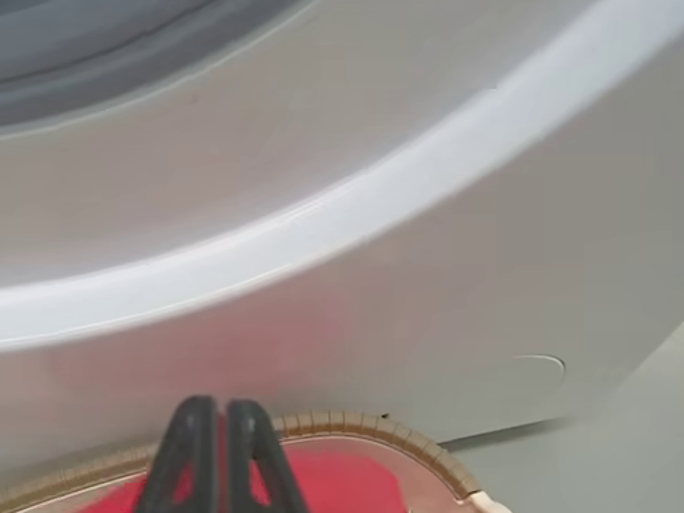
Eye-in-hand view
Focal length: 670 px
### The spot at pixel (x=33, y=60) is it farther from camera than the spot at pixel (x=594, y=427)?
No.

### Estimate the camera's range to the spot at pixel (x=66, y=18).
0.174m.

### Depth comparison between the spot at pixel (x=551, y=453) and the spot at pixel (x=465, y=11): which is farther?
The spot at pixel (x=551, y=453).

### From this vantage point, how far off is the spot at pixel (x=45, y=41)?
0.176m.

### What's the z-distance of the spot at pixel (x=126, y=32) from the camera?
0.182m.

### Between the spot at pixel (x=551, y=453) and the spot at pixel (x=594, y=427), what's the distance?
0.045m.

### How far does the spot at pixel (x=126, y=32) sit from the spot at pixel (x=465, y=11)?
0.090m.

